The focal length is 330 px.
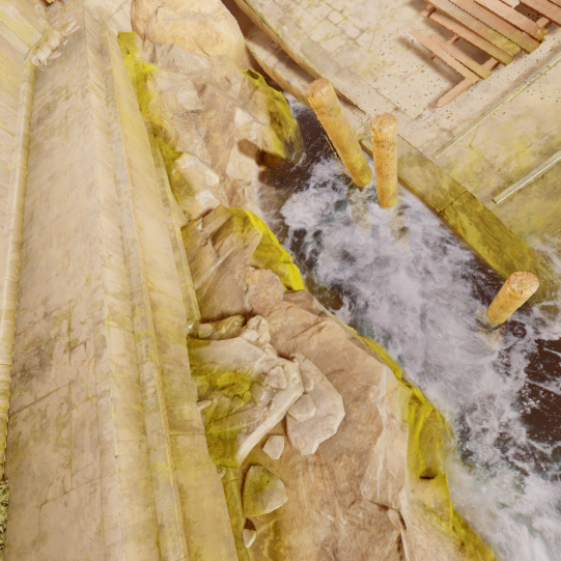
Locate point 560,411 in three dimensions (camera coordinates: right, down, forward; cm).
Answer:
(410, 191, 475)

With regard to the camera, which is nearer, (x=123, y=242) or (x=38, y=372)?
(x=38, y=372)

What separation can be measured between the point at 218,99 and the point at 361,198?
13.2 feet

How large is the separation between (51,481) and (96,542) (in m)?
0.88

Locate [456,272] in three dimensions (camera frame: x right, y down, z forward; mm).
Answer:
(3228, -150, 6013)

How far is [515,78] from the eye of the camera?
5759 millimetres

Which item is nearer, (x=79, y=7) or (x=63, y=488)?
(x=63, y=488)

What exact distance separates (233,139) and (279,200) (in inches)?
66.1

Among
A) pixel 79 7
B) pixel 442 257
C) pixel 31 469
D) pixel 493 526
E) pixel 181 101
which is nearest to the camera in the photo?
pixel 31 469

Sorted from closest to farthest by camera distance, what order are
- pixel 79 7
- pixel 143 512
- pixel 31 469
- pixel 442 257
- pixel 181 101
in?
pixel 143 512
pixel 31 469
pixel 442 257
pixel 181 101
pixel 79 7

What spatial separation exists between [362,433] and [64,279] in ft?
14.0

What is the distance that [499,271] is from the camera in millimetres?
4879

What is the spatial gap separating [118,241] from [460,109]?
20.3 feet

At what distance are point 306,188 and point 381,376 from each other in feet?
16.7

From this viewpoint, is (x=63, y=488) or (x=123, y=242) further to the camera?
(x=123, y=242)

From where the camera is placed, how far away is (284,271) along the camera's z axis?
5773 millimetres

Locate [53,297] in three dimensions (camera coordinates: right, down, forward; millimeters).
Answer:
(-3008, 222, 4454)

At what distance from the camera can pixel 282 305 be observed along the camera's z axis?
489 cm

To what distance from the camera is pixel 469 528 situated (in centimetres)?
392

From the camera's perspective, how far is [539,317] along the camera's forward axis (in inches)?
181

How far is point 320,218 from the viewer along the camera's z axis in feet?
24.8

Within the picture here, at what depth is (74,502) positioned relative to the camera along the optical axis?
311 centimetres

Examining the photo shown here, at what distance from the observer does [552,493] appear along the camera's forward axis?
169 inches
